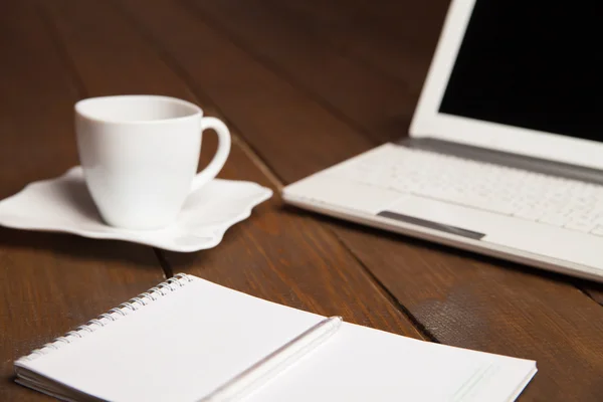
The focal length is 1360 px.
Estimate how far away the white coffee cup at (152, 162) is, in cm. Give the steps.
Endpoints: (77, 146), (230, 146)
Real span ≈ 9.3 cm
Apparent span = 230 - 77 = 153 px
Distance = focal length · real span / apparent span = 1360 · 9.3 / 153 = 82.7 cm
